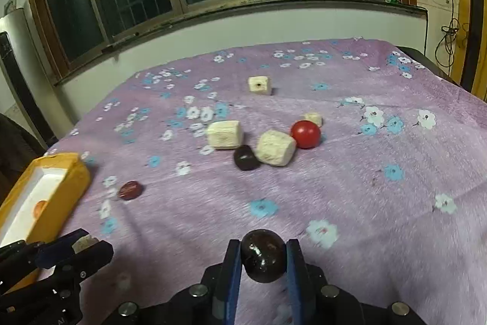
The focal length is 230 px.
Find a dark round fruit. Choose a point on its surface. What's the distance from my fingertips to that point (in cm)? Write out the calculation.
Where the fingertips would meet: pixel (263, 252), depth ≈ 12.9 cm
Dark round fruit: pixel (264, 256), depth ≈ 10.7 cm
Ahead = object depth − fingertip depth = 10.7 − 12.9 = -2.2 cm
Right of the fingertips ≈ 0.0 cm
Down from the fingertips ≈ -0.5 cm
Straight-line distance = √(ahead² + right² + down²) = √((-2.2)² + 0.0² + (-0.5)²) = 2.3 cm
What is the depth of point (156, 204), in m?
0.211
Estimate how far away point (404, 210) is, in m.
0.161
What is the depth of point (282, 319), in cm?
12.8
